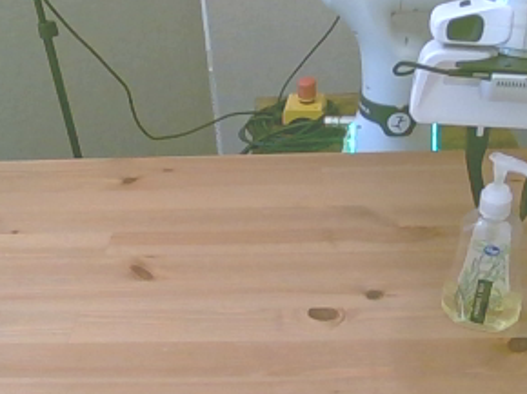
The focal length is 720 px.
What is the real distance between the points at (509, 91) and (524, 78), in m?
0.016
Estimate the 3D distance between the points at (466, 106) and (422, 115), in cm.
4.0
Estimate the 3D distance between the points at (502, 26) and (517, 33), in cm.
1.4
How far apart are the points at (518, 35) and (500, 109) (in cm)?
7.7
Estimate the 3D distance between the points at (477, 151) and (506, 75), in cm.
7.8
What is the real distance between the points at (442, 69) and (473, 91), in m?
0.035
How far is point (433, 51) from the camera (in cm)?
63.6
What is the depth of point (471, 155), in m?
0.687
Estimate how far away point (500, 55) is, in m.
0.637
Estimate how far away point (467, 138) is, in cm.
68.1
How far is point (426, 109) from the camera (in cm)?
66.7
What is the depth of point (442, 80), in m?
0.654
